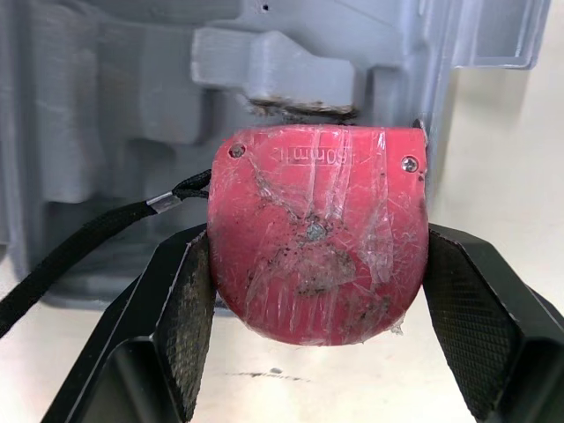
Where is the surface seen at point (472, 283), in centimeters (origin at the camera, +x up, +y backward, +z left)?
(-1.4, -6.9, -3.8)

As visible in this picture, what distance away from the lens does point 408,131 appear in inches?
3.49

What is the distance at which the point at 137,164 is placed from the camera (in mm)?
105

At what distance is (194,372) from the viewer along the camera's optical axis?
0.241 feet

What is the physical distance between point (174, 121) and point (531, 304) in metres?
0.10

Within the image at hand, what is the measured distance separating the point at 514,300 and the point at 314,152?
2.05 inches

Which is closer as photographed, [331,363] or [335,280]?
[335,280]

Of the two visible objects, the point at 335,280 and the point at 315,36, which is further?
the point at 315,36

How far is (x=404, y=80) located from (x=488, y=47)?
0.02 m

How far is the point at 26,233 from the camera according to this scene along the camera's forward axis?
0.10m

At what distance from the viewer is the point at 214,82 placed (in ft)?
0.33

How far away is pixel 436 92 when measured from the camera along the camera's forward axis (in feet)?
0.35

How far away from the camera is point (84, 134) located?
9.8cm

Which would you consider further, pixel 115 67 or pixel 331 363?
pixel 331 363

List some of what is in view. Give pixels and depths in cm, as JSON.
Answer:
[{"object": "red tape measure", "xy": [317, 233], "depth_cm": 8.3}]

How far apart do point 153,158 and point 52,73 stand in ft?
0.11

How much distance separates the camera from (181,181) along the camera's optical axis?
0.357 feet

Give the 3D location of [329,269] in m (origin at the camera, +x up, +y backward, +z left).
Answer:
(-0.014, -0.082, -0.011)
